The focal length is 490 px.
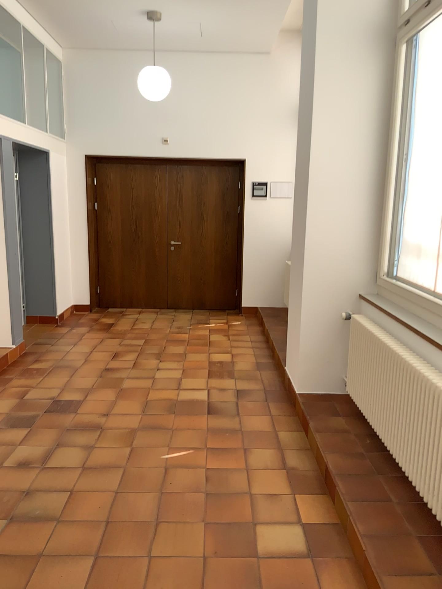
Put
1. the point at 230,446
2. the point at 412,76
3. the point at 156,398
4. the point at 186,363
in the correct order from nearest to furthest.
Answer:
the point at 230,446 < the point at 412,76 < the point at 156,398 < the point at 186,363

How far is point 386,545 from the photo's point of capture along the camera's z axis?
218 centimetres

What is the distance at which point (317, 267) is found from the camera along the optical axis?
3.79m

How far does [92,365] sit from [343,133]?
307cm

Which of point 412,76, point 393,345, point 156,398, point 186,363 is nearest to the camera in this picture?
point 393,345

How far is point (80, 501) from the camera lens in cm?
264

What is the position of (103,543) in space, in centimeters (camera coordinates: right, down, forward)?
(-55, 121, 233)

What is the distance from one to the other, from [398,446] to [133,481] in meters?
1.50

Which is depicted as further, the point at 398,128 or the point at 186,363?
the point at 186,363

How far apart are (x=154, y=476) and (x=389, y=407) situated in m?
1.42

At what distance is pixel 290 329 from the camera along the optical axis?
3.92 metres

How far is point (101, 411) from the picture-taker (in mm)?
3734

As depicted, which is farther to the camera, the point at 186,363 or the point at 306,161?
the point at 186,363

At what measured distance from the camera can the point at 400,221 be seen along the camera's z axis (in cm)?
377

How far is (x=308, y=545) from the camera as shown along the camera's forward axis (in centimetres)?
234

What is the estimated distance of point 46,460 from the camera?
3039 millimetres

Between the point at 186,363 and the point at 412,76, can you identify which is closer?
the point at 412,76

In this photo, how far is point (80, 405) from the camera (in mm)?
3842

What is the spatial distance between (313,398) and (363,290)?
0.95m

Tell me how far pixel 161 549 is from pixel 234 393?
1.98 metres

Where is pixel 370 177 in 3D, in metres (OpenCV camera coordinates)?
(1.13, -0.83, 3.67)

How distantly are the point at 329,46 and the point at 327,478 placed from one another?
294cm

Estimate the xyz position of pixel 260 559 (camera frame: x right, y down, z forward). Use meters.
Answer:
(0.18, 1.24, 2.25)
